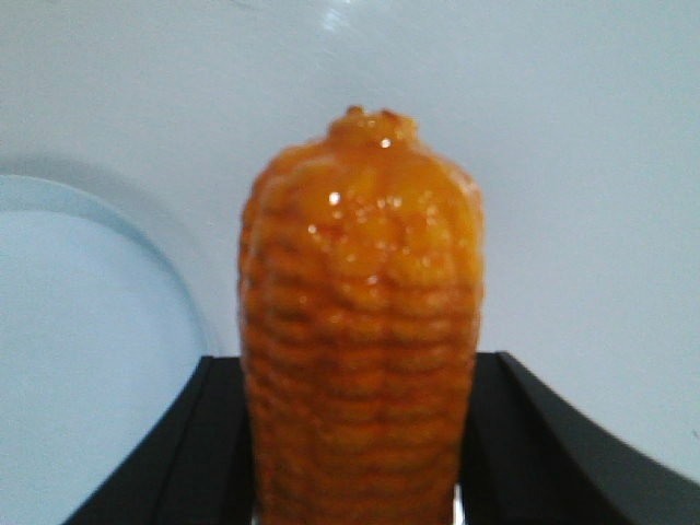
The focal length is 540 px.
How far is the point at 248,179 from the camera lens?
255 mm

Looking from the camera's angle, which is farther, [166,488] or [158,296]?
[158,296]

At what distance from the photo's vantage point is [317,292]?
0.265 ft

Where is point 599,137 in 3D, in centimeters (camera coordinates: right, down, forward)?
(11.8, -5.3, 25.3)

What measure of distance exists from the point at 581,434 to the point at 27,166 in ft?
0.862

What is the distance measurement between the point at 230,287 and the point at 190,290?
18 mm

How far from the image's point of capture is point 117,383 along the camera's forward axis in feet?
0.823

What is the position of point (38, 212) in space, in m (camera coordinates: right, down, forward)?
(-0.144, -0.017, 0.254)

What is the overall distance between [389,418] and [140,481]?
1.47 inches

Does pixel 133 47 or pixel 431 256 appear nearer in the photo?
pixel 431 256

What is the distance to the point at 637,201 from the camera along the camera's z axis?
0.826ft

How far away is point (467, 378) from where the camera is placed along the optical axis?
0.307 feet

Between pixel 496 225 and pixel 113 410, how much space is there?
0.197 meters

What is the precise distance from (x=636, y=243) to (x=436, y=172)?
0.198 metres

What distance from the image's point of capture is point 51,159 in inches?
10.08

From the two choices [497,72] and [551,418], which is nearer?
[551,418]

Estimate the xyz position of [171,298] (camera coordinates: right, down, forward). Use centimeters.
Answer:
(-8.2, 2.2, 25.2)

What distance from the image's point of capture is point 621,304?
0.819ft

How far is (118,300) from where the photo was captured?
252mm

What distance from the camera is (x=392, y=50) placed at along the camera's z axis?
0.256 meters

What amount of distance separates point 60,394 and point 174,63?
163 millimetres
